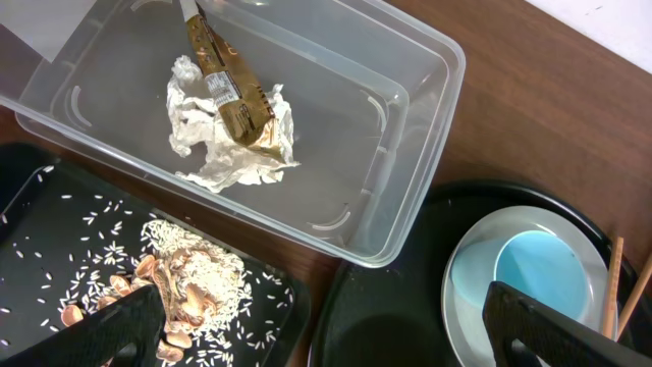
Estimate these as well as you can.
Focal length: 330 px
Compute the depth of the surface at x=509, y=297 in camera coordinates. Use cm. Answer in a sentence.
Along the camera's viewing axis, the surface at x=509, y=297 is 8.3 cm out.
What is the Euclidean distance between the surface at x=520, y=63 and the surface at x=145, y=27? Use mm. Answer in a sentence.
Taking depth into account, the surface at x=520, y=63 and the surface at x=145, y=27 are 420 mm apart.
